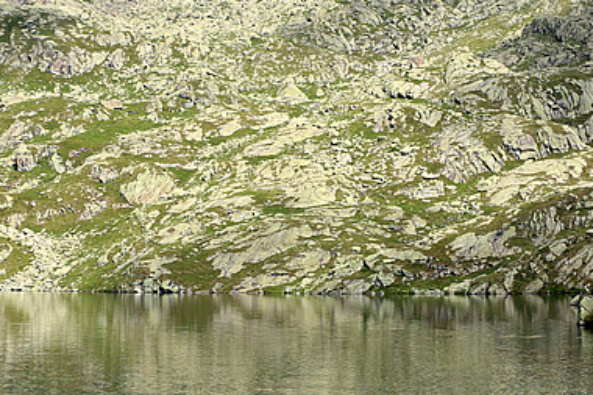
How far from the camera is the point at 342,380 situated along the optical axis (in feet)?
262

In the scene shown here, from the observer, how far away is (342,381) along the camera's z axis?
78665 mm

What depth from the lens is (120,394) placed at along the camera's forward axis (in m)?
71.9

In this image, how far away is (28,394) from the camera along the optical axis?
235 feet

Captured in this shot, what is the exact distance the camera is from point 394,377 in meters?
82.0

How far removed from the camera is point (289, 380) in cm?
7994

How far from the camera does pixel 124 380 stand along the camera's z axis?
80.7m

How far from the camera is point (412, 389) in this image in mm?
74067
